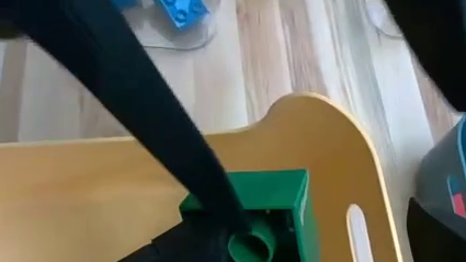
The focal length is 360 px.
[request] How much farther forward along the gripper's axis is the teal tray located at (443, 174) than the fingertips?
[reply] Ignoring sideways offset, the teal tray located at (443, 174) is ahead of the fingertips along the approach axis by 15 cm.
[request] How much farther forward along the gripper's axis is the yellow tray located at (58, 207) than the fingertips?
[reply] Ignoring sideways offset, the yellow tray located at (58, 207) is ahead of the fingertips along the approach axis by 13 cm.
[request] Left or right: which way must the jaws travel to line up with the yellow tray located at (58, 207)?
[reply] The yellow tray located at (58, 207) is positioned to the gripper's left.
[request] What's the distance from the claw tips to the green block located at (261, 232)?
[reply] The gap between the jaw tips and the green block located at (261, 232) is about 2 cm.
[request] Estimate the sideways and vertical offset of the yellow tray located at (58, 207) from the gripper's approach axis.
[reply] Aligning the claw with the yellow tray located at (58, 207) in the end effector's frame takes 17 cm left and 7 cm down.
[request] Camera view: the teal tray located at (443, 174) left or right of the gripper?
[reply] From the hand's current position, the teal tray located at (443, 174) is to the right.
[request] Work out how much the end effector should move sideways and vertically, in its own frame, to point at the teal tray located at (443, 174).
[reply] In gripper coordinates, pointing the fingers straight at the teal tray located at (443, 174) calls for a shift of 11 cm right and 5 cm down.
